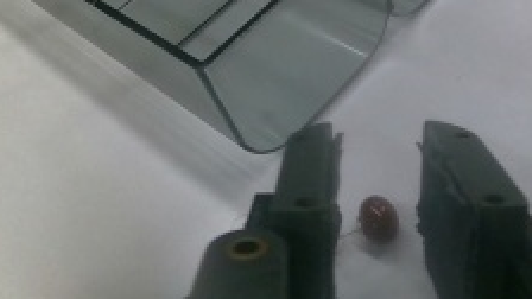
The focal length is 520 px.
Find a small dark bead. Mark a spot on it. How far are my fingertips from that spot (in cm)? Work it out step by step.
Where the fingertips would meet: at (374, 162), depth ≈ 11.2 cm
Small dark bead: at (378, 214), depth ≈ 12.2 cm
Ahead = object depth − fingertip depth = 12.2 − 11.2 = 1.0 cm
Right of the fingertips ≈ 0.2 cm
Down from the fingertips ≈ 1.3 cm
Straight-line distance = √(ahead² + right² + down²) = √(1.0² + 0.2² + 1.3²) = 1.7 cm
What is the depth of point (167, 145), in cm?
15.3
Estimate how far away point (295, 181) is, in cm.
7.5
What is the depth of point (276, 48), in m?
0.119
